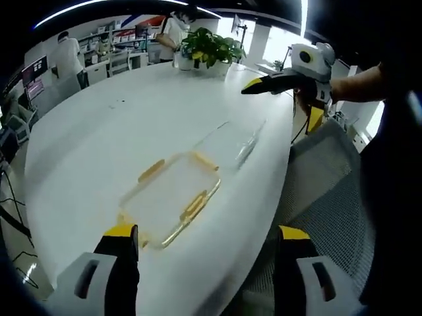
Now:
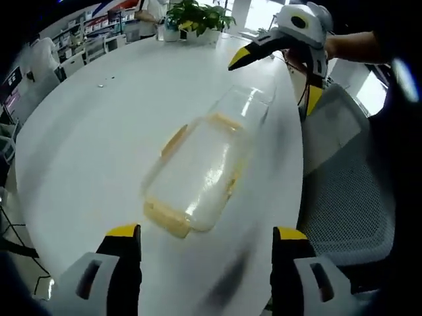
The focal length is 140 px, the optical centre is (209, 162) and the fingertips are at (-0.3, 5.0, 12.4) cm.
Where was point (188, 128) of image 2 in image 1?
[166, 163]
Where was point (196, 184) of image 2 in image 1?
[161, 209]
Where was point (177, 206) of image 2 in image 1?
[142, 223]
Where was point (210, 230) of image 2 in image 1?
[164, 247]
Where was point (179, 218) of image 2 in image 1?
[141, 231]
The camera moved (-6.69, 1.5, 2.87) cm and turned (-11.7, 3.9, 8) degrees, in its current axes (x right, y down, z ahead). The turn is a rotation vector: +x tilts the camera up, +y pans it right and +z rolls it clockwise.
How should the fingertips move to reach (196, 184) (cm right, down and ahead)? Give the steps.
In image 1: (161, 209)
Lens distortion: too large to triangulate
Depth by eye ≈ 18.8 cm
Right of the camera = (x − centre x) × depth / focal length = (196 − 209) × 18.8 / 140 = -1.7 cm
Down from the camera = (y − centre y) × depth / focal length = (184 − 162) × 18.8 / 140 = 3.0 cm
Offset = (right, down, depth) − fingertips = (-1.7, 3.0, 18.8) − (-0.3, 5.0, 12.4) = (-1.4, -2.0, 6.4) cm
Is that point where the fingertips would close? no
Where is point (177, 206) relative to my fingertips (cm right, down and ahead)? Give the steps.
In image 1: (142, 223)
Lens distortion: too large to triangulate
Depth by eye ≈ 16.9 cm
Right of the camera ≈ -4.0 cm
Down from the camera ≈ 5.6 cm
Offset = (right, down, depth) − fingertips = (-4.0, 5.6, 16.9) − (-0.3, 5.0, 12.4) = (-3.7, 0.6, 4.5) cm
Is that point where the fingertips would close? no
